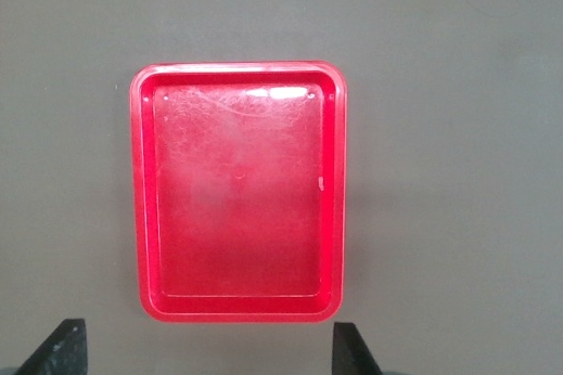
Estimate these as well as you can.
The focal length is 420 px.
- the tray located at (240, 141) how wide
Report lengths in cm.
- I'd put it at 26.2 cm.
